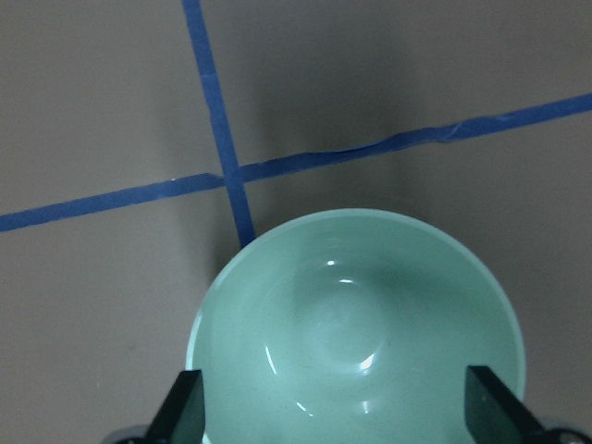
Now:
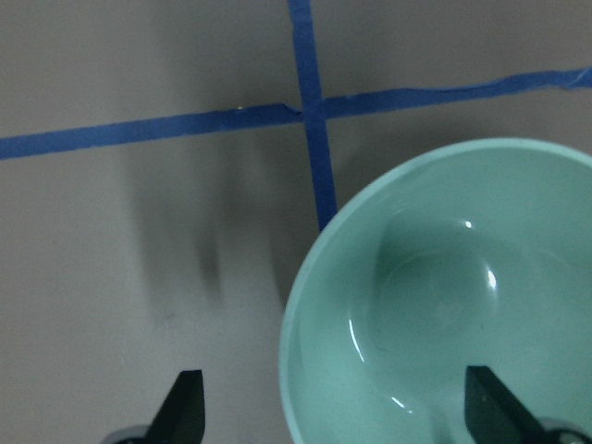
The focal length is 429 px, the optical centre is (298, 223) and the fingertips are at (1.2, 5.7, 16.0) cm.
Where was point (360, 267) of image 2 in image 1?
[278, 301]
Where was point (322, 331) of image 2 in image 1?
[247, 355]
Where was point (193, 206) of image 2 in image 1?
[143, 259]
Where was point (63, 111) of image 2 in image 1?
[37, 193]
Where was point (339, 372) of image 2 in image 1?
[265, 388]
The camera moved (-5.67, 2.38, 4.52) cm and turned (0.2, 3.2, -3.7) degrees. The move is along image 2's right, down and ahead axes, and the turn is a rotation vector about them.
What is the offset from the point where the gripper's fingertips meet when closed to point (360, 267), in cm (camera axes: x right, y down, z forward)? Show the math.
Same point in image 1: (278, 301)
Lens distortion: small
Without the rotation = (278, 301) rotated by (-0.2, -3.2, 3.7) degrees = (249, 301)
Shift in x = 249 − 360 = -111 px
Pixels from centre = 249 − 298 = -49 px
Depth = (focal length × move right − pixels from centre × move ahead) / shift = (429 × (-5.67) − (-49) × 4.52) / (-111) = (-2432.43 − (-221.48)) / (-111) = -2210.95 / (-111) = 19.9 cm
Right of the camera = (x − centre x) × depth / focal length = (360 − 298) × 19.9 / 429 = 2.9 cm
Down from the camera = (y − centre y) × depth / focal length = (267 − 223) × 19.9 / 429 = 2.0 cm
From the fingertips = (right, down, depth) − fingertips = (2.9, 2.0, 19.9) − (1.2, 5.7, 16.0) = (1.7, -3.7, 3.9) cm
Between the fingers? no
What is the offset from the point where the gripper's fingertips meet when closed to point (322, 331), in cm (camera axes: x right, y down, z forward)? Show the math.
Same point in image 1: (247, 355)
Lens distortion: small
Without the rotation = (247, 355) rotated by (-0.2, -3.2, 3.7) degrees = (214, 353)
Shift in x = 214 − 322 = -108 px
Pixels from centre = 214 − 298 = -84 px
Depth = (focal length × move right − pixels from centre × move ahead) / shift = (429 × (-5.67) − (-84) × 4.52) / (-108) = (-2432.43 − (-379.68)) / (-108) = -2052.75 / (-108) = 19.0 cm
Right of the camera = (x − centre x) × depth / focal length = (322 − 298) × 19.0 / 429 = 1.1 cm
Down from the camera = (y − centre y) × depth / focal length = (331 − 223) × 19.0 / 429 = 4.8 cm
From the fingertips = (right, down, depth) − fingertips = (1.1, 4.8, 19.0) − (1.2, 5.7, 16.0) = (-0.1, -0.9, 3.0) cm
Between the fingers? no
